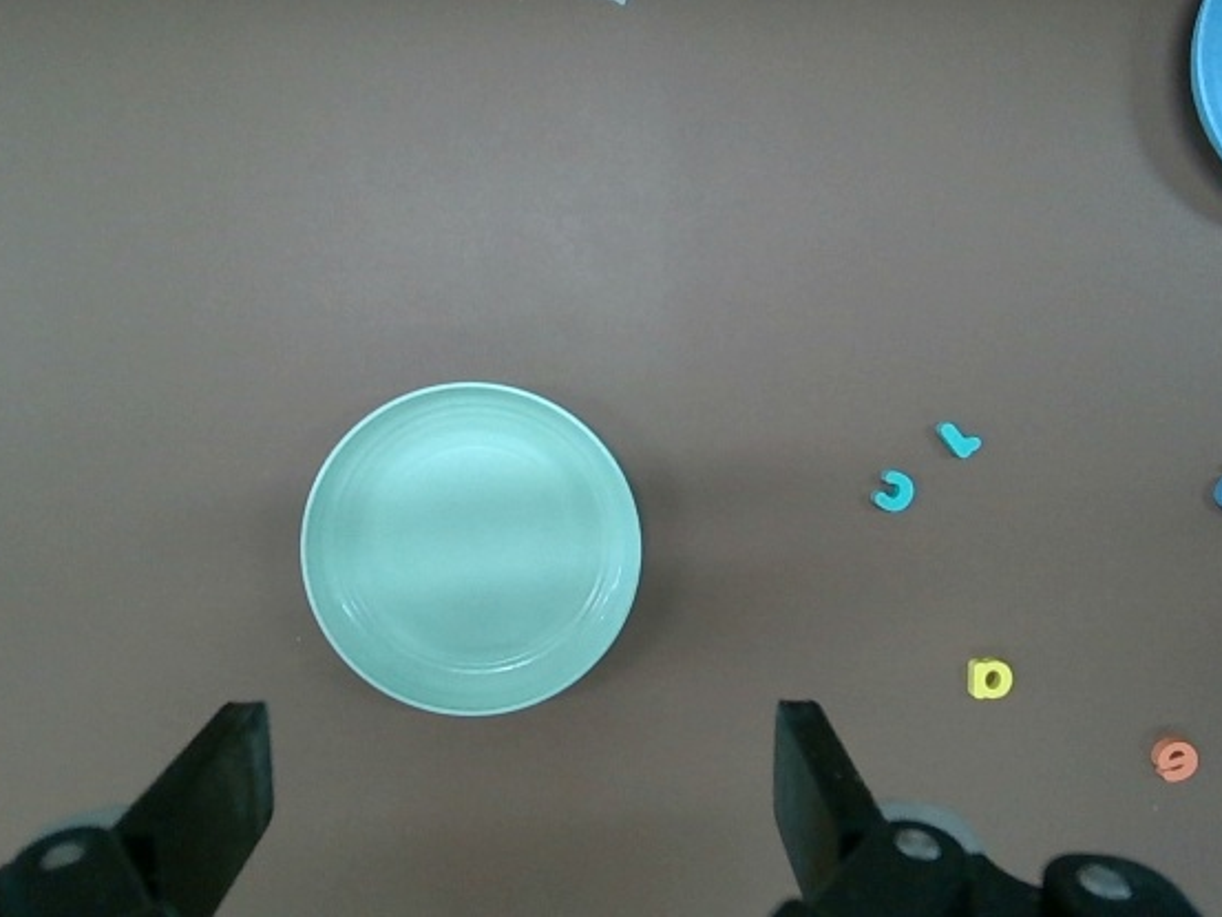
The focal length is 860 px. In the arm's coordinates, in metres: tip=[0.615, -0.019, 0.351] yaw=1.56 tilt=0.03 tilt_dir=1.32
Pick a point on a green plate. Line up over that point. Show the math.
Green plate: pixel (471, 531)
Spot straight below the gripper: (548, 445)
Error right in the picture ≈ -0.048 m
Error up in the picture ≈ -0.052 m
Picture right, in the arm's axes = (cos(yaw), sin(yaw)) = (cos(1.56), sin(1.56)) = (0.011, 1.000)
Picture up, in the arm's axes = (-sin(yaw), cos(yaw)) = (-1.000, 0.011)
Move = error right · picture right + error up · picture up = -0.048 · (0.011, 1.000) + (-0.052) · (-1.000, 0.011) = (0.051, -0.049) m
New position = tip + move = (0.615, -0.019) + (0.051, -0.049) = (0.666, -0.068) m
Length of the move = √(0.051² + (-0.049)²) = 0.071 m
Already lined up (within 0.02 m)? 0.071 ≥ 0.02, so no
